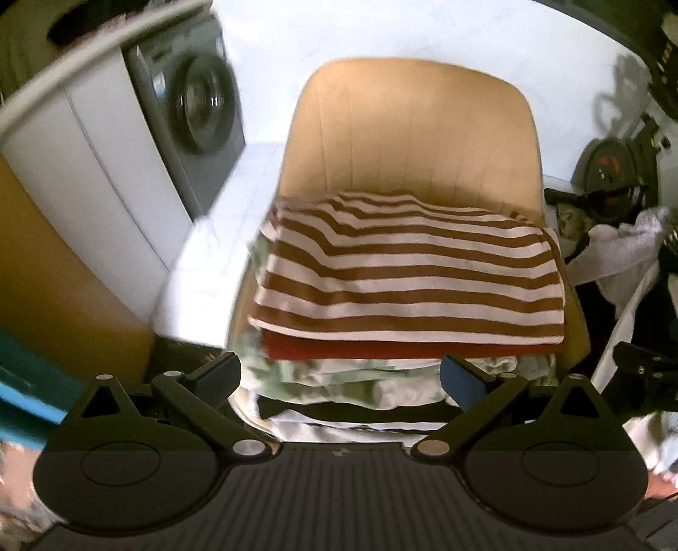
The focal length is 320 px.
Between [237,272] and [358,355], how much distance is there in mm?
911

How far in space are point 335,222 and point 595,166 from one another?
152.0 cm

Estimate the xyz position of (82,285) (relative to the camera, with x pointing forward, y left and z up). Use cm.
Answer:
(61.3, 66.1, -1.6)

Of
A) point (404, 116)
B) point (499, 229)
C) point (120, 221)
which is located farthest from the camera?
point (120, 221)

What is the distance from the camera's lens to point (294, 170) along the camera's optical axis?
0.486m

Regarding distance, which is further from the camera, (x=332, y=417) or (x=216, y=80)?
(x=216, y=80)

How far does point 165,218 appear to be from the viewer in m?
1.043

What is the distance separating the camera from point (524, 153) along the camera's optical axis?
0.422m

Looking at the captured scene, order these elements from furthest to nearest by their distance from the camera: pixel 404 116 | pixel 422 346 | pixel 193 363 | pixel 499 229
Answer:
pixel 193 363
pixel 404 116
pixel 499 229
pixel 422 346

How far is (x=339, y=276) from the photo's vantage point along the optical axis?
33.3 cm

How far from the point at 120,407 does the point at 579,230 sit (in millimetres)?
1583

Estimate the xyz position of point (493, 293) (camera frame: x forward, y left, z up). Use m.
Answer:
(0.319, -0.170, -0.015)

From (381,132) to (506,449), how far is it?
475 millimetres

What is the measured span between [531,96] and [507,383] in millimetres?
1606

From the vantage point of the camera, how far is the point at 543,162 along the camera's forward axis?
4.555 feet

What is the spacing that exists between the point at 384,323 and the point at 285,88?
141.8cm

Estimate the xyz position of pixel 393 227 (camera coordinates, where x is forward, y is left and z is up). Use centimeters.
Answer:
(37.2, -6.4, 6.2)

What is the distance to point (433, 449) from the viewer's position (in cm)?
6.0

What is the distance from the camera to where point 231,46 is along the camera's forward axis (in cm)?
109.7

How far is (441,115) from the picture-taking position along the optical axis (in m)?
0.418

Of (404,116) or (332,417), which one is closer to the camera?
(332,417)

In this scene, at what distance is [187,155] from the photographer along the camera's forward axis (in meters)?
1.056

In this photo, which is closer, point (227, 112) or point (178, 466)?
point (178, 466)
